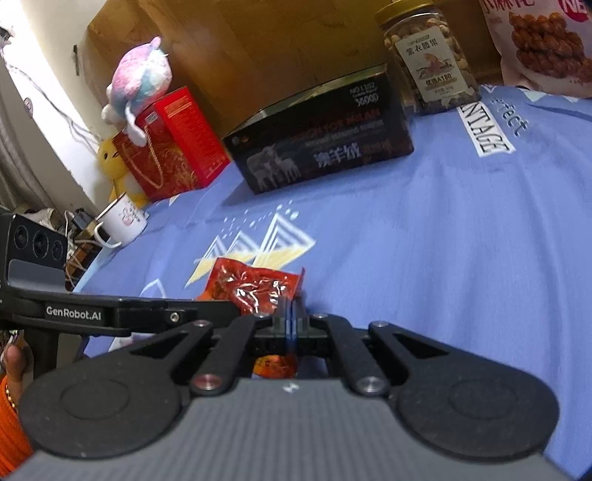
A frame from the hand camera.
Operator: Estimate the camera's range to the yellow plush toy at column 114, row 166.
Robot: 21.8 in
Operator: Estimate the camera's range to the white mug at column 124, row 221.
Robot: 18.7 in
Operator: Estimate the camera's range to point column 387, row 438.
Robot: 1.4 in
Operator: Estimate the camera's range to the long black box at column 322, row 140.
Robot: 10.4 in
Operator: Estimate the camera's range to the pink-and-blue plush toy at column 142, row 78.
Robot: 15.2 in
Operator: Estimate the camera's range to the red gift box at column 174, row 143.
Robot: 18.0 in
